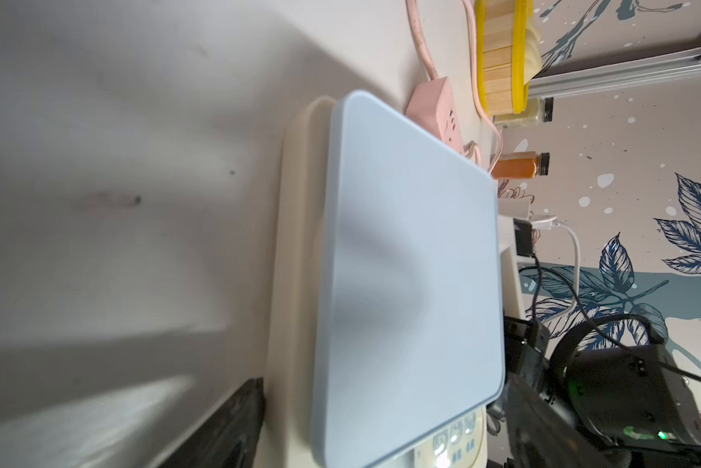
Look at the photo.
For alignment with the scale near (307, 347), how should the TCP move across and up or down in its own frame? Use inches. Just the number. Count left and down as positive.
[+1.0, -0.6]

